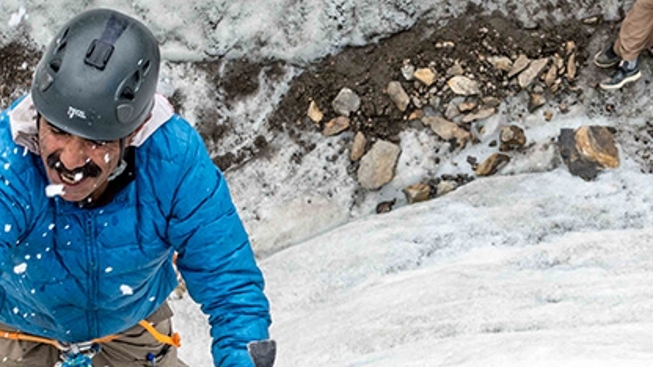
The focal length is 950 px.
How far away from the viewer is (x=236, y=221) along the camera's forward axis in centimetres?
354

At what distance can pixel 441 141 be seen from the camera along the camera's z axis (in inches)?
270

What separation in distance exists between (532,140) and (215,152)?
7.56ft

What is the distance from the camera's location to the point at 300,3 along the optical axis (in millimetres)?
6787

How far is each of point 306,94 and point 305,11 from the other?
59 cm

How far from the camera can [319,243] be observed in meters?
6.59

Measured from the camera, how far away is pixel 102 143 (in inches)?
125

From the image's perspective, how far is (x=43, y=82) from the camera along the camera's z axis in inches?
126

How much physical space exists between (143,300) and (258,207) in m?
2.83

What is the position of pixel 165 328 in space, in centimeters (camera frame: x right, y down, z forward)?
(-75, 68, 446)

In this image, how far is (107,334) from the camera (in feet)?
13.1

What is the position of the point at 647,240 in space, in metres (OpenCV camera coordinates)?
(2.09, 0.37, 6.07)

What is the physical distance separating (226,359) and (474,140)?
3830 millimetres

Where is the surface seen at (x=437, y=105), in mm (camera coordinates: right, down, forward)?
(811, -568, 6882)

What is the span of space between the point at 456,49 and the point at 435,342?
2446 mm

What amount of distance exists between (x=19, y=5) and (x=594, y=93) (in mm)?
4155

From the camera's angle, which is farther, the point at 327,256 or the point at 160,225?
the point at 327,256

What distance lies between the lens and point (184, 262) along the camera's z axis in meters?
3.56

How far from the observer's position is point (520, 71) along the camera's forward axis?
6.93m

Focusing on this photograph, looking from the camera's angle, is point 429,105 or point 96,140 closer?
point 96,140

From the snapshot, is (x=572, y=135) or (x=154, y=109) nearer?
(x=154, y=109)
